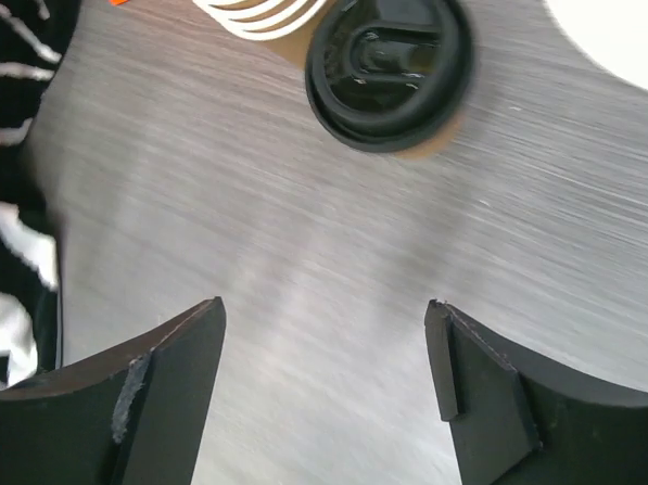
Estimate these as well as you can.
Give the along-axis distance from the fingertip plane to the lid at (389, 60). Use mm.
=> about 123 millimeters
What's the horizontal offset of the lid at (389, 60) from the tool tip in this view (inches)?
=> right 1.1 inches
